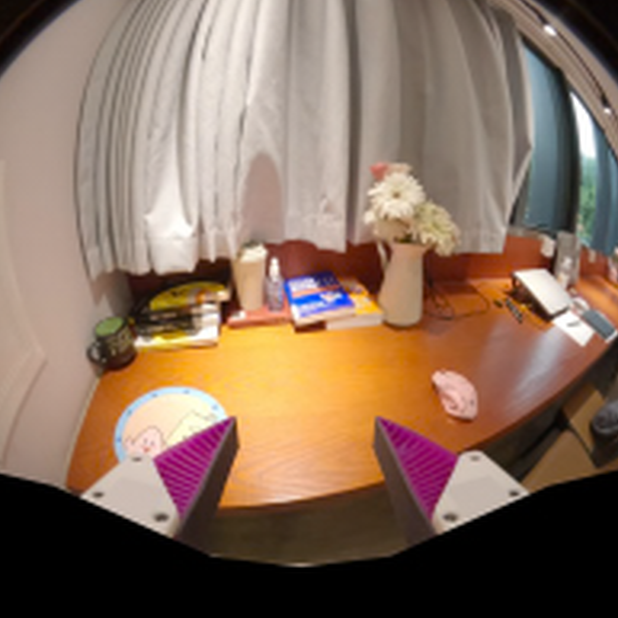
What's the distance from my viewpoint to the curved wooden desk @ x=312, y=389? ~50.8 cm
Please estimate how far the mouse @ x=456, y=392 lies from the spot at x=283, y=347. ~37.3 cm
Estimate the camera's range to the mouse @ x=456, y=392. ~43.8 cm
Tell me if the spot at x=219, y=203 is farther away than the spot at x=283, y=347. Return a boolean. False
